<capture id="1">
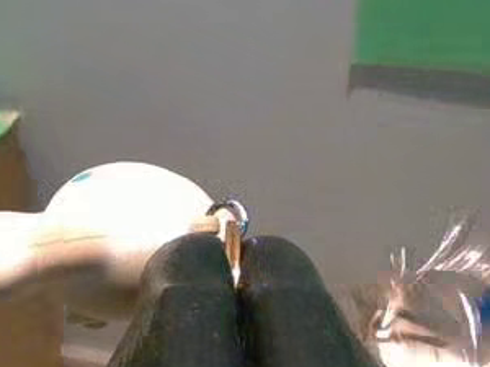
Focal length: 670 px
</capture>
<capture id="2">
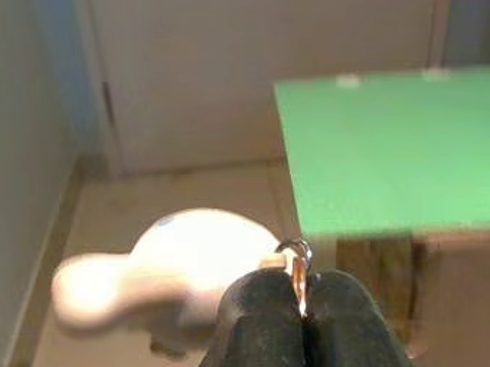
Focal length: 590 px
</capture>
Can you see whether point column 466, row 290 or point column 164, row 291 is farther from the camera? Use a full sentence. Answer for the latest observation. Between point column 466, row 290 and point column 164, row 291, the greater distance from the camera belongs to point column 466, row 290.
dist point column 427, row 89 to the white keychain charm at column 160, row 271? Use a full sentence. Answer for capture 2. Taking depth into account, point column 427, row 89 and the white keychain charm at column 160, row 271 are 32.5 in apart.
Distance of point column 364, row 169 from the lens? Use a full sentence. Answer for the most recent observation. Point column 364, row 169 sits 25.5 in from the camera.
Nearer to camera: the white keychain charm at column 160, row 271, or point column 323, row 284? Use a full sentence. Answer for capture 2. Between the white keychain charm at column 160, row 271 and point column 323, row 284, the one closer to the camera is point column 323, row 284.
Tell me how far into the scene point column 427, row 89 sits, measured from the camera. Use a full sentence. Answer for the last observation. Seen from the camera, point column 427, row 89 lies at a depth of 34.2 in.
